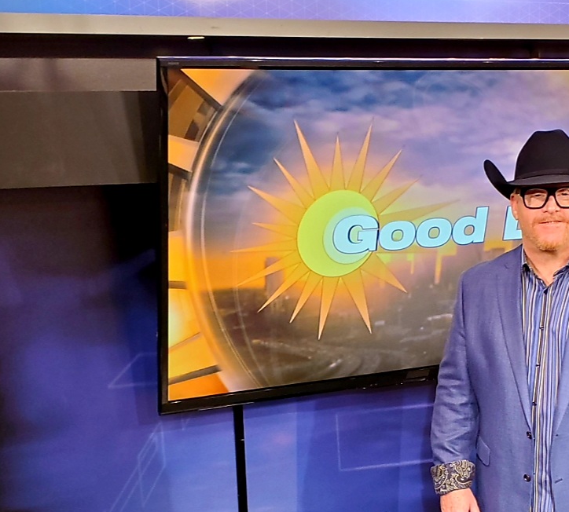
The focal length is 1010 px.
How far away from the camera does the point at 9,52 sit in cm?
299

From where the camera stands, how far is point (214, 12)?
314 cm

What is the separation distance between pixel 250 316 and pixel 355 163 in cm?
56

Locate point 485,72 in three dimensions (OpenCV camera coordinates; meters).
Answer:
(0.61, -0.55, 3.09)

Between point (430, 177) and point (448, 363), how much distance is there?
2.32ft

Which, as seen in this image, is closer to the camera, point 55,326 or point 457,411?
point 457,411

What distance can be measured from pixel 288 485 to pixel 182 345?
2.42 ft

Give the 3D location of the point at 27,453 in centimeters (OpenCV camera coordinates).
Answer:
(-78, 61, 313)

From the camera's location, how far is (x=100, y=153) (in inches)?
113

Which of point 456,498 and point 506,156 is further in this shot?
point 506,156

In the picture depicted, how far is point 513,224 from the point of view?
3.37m

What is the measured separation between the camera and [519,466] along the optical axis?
248 cm

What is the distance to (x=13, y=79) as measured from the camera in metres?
3.00

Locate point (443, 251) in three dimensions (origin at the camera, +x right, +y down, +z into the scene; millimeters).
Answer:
(518, -14, 3287)

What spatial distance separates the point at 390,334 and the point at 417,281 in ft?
0.66

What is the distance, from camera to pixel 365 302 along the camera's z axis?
3255mm

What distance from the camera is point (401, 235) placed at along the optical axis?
10.5ft

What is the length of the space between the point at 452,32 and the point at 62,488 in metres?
1.94

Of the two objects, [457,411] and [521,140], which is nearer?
[457,411]

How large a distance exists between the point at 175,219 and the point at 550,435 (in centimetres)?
120

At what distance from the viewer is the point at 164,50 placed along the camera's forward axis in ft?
10.4
